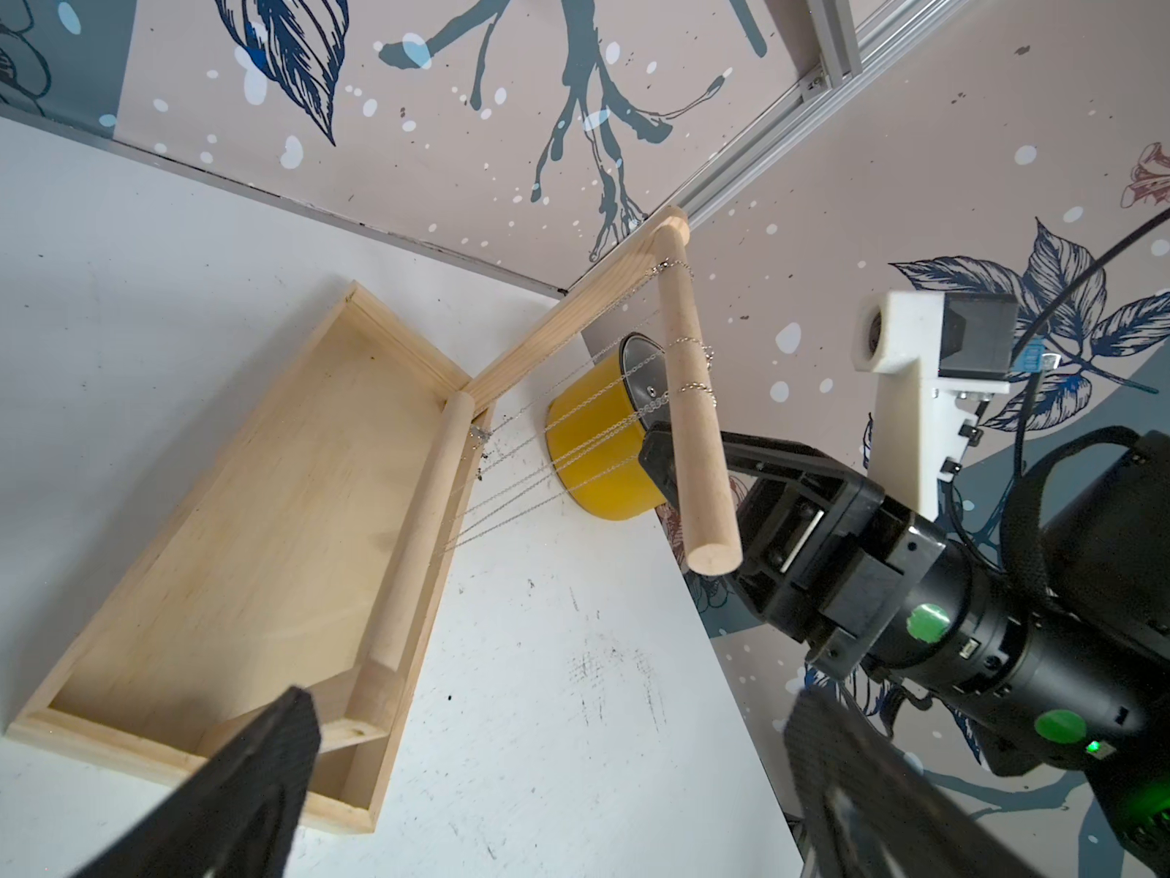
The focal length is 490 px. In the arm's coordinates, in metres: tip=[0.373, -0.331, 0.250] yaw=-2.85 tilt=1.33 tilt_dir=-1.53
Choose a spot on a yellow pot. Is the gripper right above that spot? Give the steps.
Yellow pot: pixel (620, 495)
Spot straight below the gripper: (174, 828)
Gap right in the picture ≈ 0.269 m
Gap up in the picture ≈ 0.271 m
Picture right, in the arm's axes = (cos(yaw), sin(yaw)) = (cos(-2.85), sin(-2.85)) = (-0.958, -0.287)
Picture up, in the arm's axes = (-sin(yaw), cos(yaw)) = (0.287, -0.958)
Move = gap right × picture right + gap up × picture up = 0.269 × (-0.958, -0.287) + 0.271 × (0.287, -0.958) = (-0.180, -0.337) m
Goal = tip + move = (0.373, -0.331) + (-0.180, -0.337) = (0.193, -0.668) m
Length of the move = √((-0.180)² + (-0.337)²) = 0.382 m
Lined up (within 0.02 m)? 0.382 ≥ 0.02, so no
